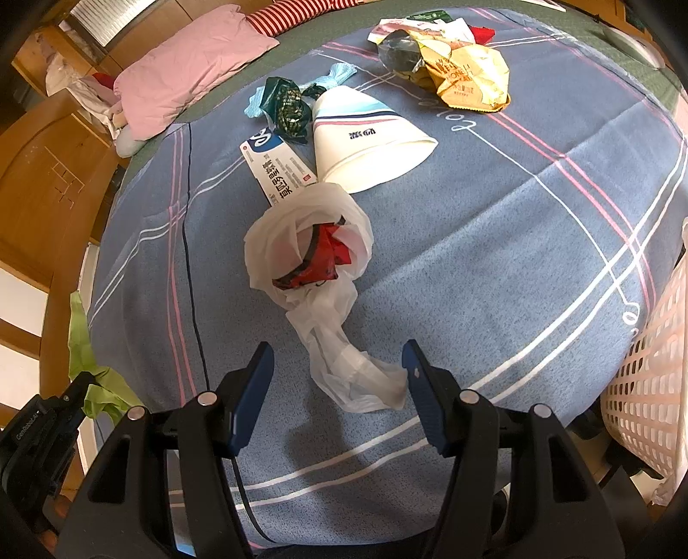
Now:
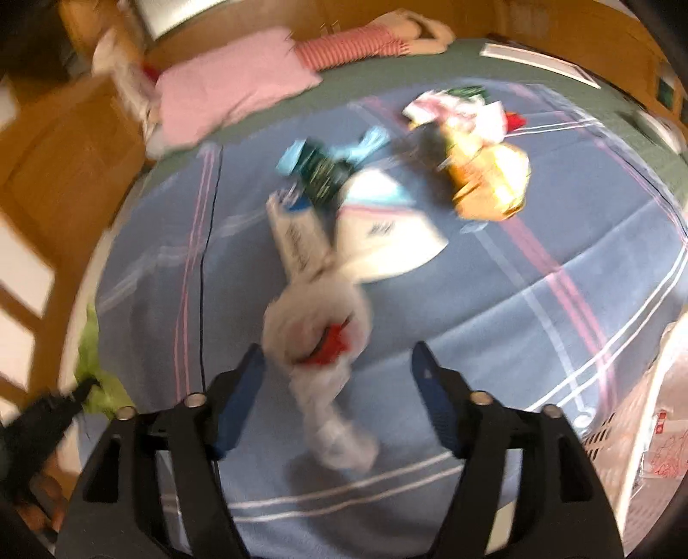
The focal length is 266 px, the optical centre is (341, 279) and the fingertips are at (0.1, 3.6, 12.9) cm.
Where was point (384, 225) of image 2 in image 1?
[364, 131]
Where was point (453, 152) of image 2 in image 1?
[425, 51]
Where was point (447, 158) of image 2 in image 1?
[420, 59]
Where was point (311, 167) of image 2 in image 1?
[278, 100]
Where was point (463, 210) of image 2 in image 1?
[448, 105]
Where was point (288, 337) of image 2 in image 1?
[273, 258]
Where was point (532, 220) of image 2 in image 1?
[524, 114]
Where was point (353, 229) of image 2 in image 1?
[331, 140]
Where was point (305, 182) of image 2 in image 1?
[274, 120]
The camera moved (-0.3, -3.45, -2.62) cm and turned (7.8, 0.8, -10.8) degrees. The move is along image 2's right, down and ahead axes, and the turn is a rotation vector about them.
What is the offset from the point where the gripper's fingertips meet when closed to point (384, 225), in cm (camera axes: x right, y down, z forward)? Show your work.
Same point in image 1: (364, 131)
Lens distortion: too large to triangulate
Depth ≈ 20.7 cm
Right of the camera ≈ 3.5 cm
Down from the camera ≈ -4.3 cm
Offset = (right, down, depth) - fingertips = (3.5, -4.3, 20.7) - (0.1, 3.6, 12.9) = (3.4, -7.9, 7.8) cm
If I closed now, would that point be between the fingertips? no
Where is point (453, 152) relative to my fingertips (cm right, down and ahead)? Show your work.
Same point in image 1: (425, 51)
Lens distortion: too large to triangulate
Depth ≈ 19.9 cm
Right of the camera ≈ 9.9 cm
Down from the camera ≈ -11.2 cm
Offset = (right, down, depth) - fingertips = (9.9, -11.2, 19.9) - (0.1, 3.6, 12.9) = (9.8, -14.8, 7.0) cm
If I closed now, would that point be between the fingertips? no
